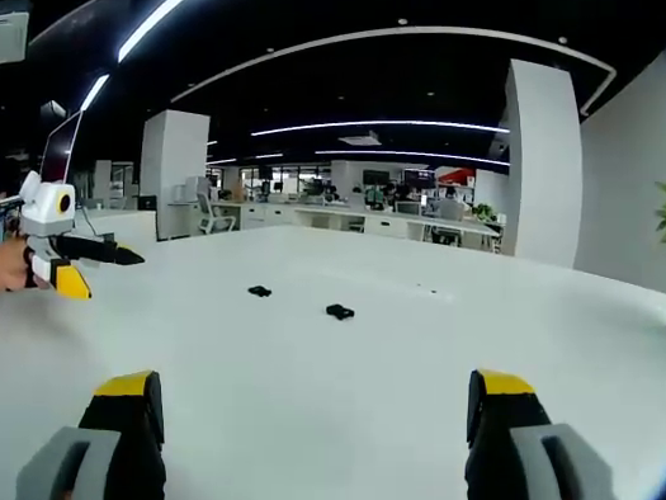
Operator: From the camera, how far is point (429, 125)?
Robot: Approx. 433 centimetres
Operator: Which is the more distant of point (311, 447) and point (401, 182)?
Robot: Point (401, 182)
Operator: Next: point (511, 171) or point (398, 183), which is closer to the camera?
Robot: Point (511, 171)
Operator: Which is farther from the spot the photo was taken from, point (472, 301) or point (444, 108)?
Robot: Point (444, 108)
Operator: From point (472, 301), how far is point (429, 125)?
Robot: Approx. 489 centimetres
